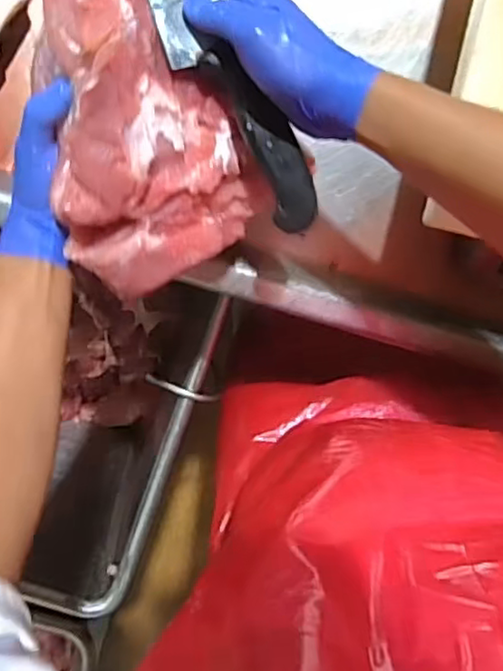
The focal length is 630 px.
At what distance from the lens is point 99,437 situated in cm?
115.2

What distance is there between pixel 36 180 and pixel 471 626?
1.117 feet

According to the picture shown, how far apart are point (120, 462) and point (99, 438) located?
8.6cm

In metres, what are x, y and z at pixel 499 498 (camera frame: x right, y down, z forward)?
(0.133, 0.081, 0.374)

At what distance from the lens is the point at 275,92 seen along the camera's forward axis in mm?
351

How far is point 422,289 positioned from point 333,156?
141 mm

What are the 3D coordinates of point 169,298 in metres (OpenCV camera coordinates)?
(-0.151, -0.078, 1.158)

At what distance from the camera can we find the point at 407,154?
341mm

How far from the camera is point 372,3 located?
0.499 metres

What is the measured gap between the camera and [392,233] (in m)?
0.550

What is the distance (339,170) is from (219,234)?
5.95 inches

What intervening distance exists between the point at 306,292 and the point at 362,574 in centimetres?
26.9

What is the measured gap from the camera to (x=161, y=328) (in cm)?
117.1

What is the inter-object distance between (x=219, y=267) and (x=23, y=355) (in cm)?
17.6

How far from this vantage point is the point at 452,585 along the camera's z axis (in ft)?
0.911

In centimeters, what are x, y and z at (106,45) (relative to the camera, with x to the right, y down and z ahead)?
(-8.7, -17.3, 34.4)

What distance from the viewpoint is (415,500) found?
1.171 ft

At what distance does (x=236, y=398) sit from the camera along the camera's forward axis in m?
0.731
